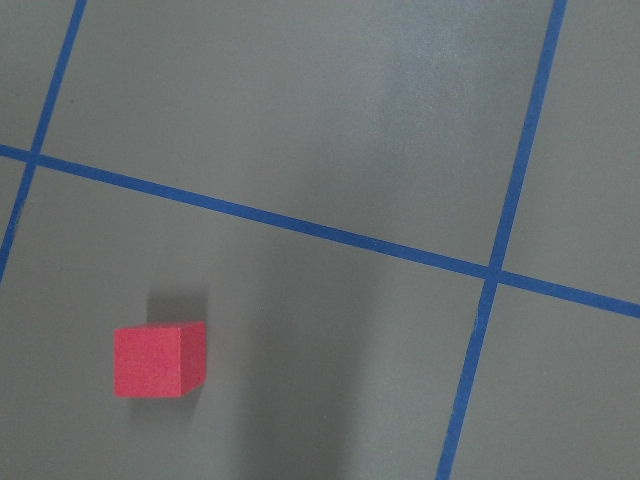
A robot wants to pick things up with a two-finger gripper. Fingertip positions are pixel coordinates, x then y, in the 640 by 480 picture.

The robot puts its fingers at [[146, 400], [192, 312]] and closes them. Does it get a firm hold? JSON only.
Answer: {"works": true}

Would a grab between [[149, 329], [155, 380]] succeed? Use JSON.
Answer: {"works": false, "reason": "too_narrow"}

